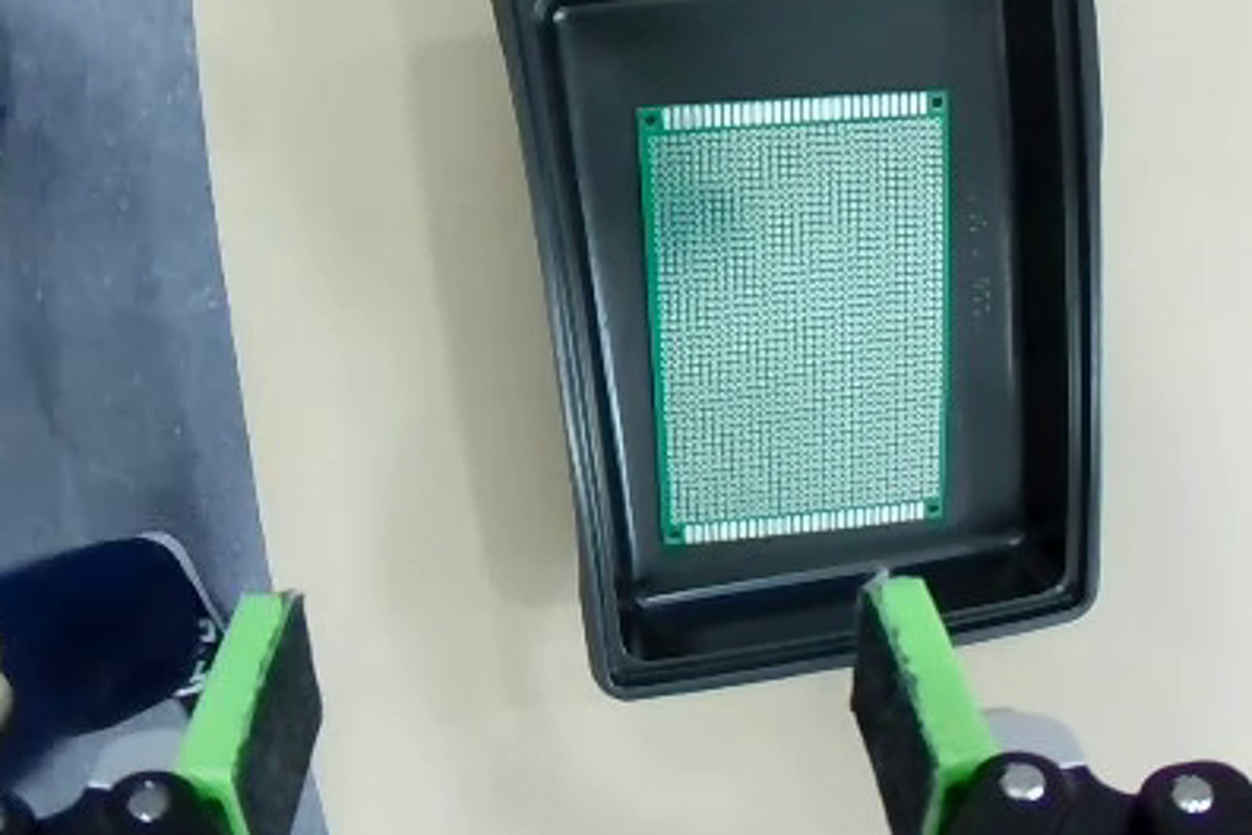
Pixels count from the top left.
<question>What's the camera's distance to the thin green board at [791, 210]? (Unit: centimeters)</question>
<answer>Around 28.4cm</answer>
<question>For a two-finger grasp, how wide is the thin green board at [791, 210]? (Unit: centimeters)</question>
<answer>Around 7.8cm</answer>
